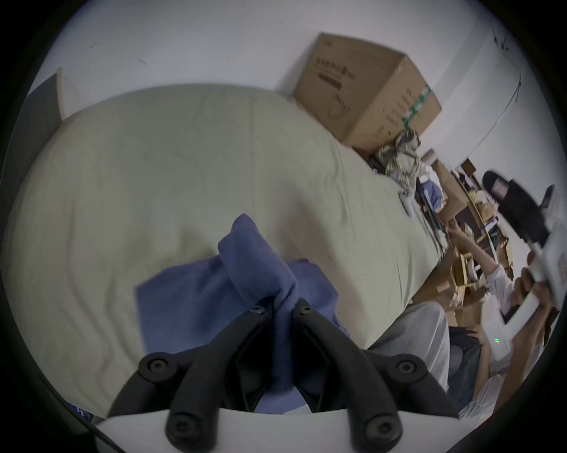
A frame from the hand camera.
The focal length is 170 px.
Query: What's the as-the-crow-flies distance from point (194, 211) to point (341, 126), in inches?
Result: 26.7 in
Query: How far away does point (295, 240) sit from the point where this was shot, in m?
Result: 0.294 m
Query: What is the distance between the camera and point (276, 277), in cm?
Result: 11.7 cm
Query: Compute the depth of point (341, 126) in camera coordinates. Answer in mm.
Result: 614 mm
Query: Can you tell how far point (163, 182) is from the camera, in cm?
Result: 25.4 cm
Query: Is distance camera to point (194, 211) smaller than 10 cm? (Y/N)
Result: N
